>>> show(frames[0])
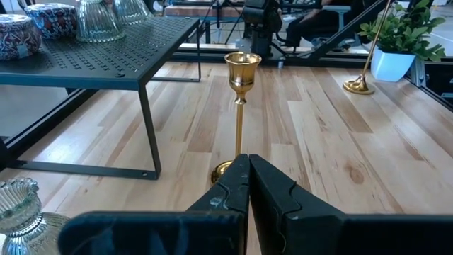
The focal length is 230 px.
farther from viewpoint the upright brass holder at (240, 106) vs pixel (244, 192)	the upright brass holder at (240, 106)
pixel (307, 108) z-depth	0.446 metres
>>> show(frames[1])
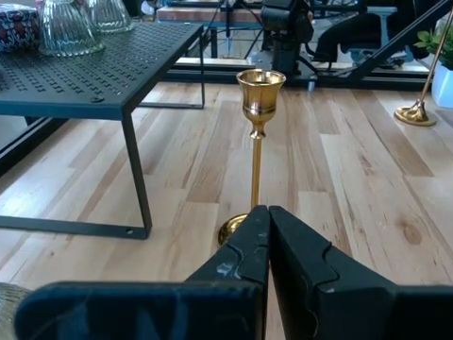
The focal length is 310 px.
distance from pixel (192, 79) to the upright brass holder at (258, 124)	0.481 metres
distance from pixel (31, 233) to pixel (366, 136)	0.449 metres
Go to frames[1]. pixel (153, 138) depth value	0.462 metres
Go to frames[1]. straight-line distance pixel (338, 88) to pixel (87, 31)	0.479 metres
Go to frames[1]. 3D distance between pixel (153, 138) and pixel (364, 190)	0.301 metres
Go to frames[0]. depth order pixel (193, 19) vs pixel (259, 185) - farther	pixel (193, 19)
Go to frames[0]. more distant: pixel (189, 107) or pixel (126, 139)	pixel (189, 107)
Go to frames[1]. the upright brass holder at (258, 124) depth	0.215 metres
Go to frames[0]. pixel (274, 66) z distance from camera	0.629 metres
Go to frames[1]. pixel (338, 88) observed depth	0.627 metres
